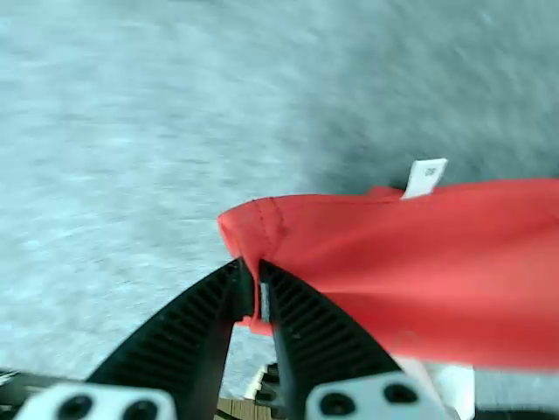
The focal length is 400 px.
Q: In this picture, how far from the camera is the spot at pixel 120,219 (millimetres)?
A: around 194 millimetres
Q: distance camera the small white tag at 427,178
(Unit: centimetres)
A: around 18.4 centimetres
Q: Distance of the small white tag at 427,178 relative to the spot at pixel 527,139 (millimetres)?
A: around 49 millimetres
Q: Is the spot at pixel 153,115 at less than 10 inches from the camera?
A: yes
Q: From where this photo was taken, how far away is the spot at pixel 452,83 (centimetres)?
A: around 17.0 centimetres
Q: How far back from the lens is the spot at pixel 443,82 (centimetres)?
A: around 17.0 centimetres
